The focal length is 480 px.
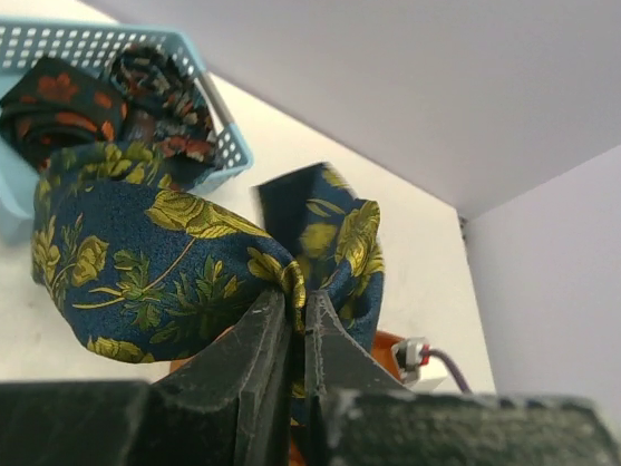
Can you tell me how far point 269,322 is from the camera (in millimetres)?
111

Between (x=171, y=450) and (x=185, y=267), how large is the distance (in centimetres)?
9.7

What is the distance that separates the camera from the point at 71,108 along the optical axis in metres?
0.499

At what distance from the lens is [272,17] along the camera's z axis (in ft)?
2.262

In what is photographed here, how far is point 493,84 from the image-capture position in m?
0.803

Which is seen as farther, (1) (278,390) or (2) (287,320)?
(2) (287,320)

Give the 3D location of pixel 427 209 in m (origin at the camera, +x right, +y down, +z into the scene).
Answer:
(0.251, -0.051, 1.032)

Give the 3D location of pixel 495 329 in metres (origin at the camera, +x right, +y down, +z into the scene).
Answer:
(0.395, 0.206, 1.018)

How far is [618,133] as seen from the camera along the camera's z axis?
91.5cm

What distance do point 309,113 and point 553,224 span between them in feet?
1.848

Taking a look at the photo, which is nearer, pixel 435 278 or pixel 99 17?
pixel 99 17

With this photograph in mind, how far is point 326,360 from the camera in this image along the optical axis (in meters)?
0.087

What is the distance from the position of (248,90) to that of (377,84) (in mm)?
214

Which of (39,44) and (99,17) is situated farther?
(99,17)

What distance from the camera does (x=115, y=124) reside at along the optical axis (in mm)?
531

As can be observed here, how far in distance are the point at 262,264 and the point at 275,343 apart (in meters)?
0.037

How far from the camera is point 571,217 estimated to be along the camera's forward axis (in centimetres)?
97.2
